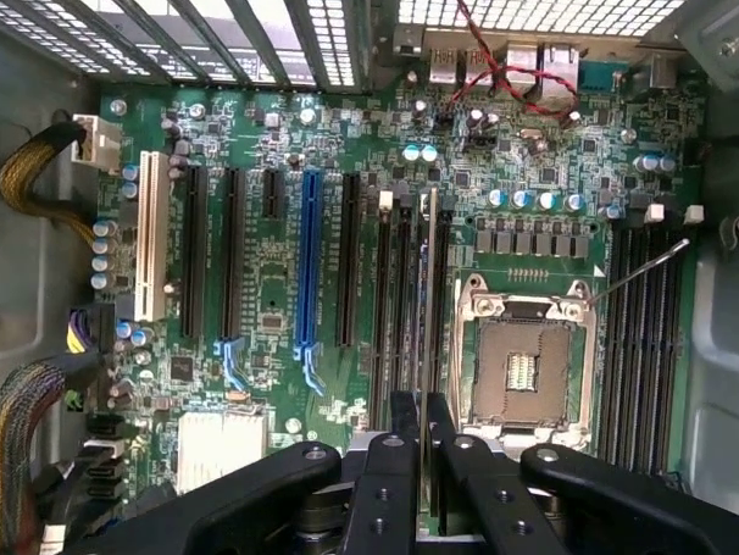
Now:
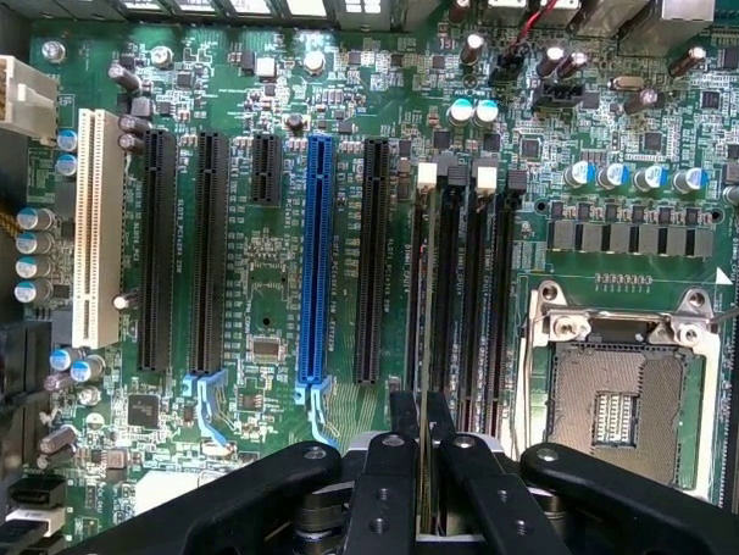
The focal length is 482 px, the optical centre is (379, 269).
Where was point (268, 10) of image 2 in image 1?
[274, 79]
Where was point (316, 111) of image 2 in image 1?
[309, 151]
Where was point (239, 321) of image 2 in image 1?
[253, 302]
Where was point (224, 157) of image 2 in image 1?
[243, 185]
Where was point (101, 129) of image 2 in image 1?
[156, 166]
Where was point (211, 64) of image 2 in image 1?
[233, 117]
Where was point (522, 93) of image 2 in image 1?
[456, 139]
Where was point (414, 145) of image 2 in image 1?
[379, 176]
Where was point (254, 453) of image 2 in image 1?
[262, 398]
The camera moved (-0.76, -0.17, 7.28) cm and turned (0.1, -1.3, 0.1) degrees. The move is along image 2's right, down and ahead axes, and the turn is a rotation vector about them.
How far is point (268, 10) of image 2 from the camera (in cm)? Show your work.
Same point in image 1: (274, 79)
Lens distortion: small
Corrected for the turn = (274, 79) rotated by (-0.1, 1.3, -0.1) degrees = (285, 81)
Parallax in y = 81 − 10 = 71 px
Pixels from centre = 81 − 269 = -188 px
Depth = (focal length × move down − pixels from centre × move ahead) ÷ parallax = (482 × (-0.17) − (-188) × 7.28) ÷ 71 = (-81.94 − (-1368.64)) ÷ 71 = 1286.7 ÷ 71 = 18.1 cm
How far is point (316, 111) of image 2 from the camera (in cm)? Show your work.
Same point in image 1: (309, 151)
Lens distortion: small
Corrected for the turn = (309, 151) rotated by (-0.1, 1.3, -0.1) degrees = (320, 152)
Parallax in y = 152 − 111 = 41 px
Pixels from centre = 152 − 269 = -117 px
Depth = (focal length × move down − pixels from centre × move ahead) ÷ parallax = (482 × (-0.17) − (-117) × 7.28) ÷ 41 = (-81.94 − (-851.76)) ÷ 41 = 769.82 ÷ 41 = 18.8 cm
